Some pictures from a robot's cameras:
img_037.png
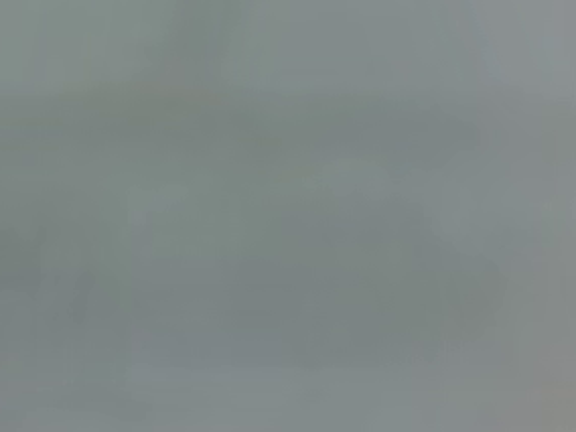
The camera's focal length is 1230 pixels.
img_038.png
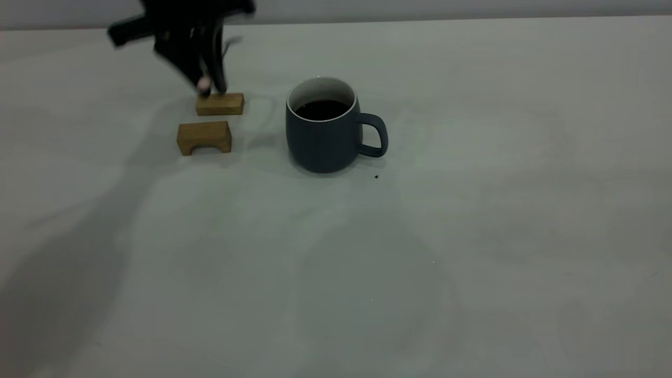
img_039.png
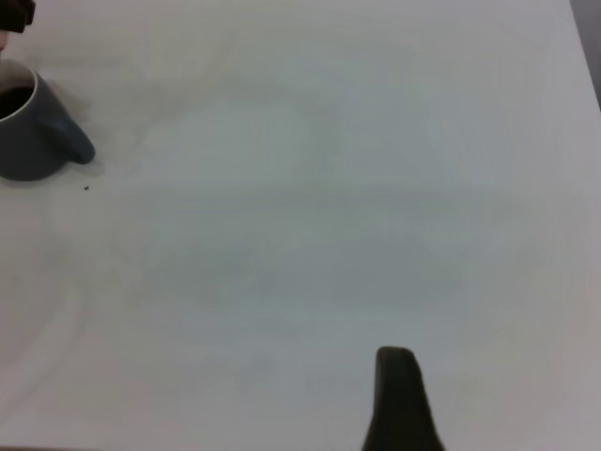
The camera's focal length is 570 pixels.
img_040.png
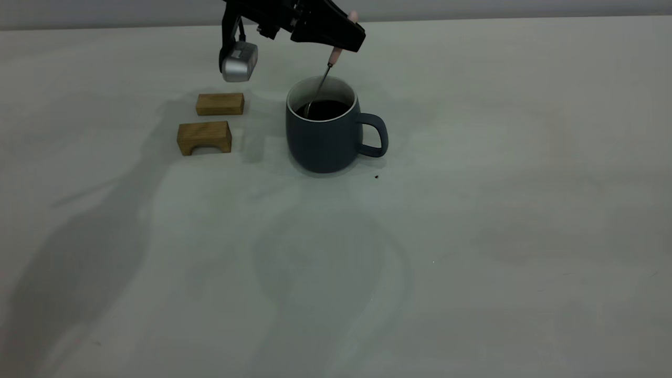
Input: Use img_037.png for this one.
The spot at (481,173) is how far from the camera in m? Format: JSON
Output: {"value_m": 0.553}
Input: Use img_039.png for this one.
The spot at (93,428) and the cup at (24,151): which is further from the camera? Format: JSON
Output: {"value": "cup at (24,151)"}
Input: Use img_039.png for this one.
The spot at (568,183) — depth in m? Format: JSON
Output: {"value_m": 0.560}
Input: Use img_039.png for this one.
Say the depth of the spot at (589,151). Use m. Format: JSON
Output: {"value_m": 0.579}
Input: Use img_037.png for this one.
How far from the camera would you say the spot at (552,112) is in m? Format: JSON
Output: {"value_m": 0.572}
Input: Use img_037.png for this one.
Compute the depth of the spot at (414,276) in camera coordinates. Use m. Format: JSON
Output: {"value_m": 0.526}
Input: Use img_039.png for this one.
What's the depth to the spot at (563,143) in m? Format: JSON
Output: {"value_m": 0.585}
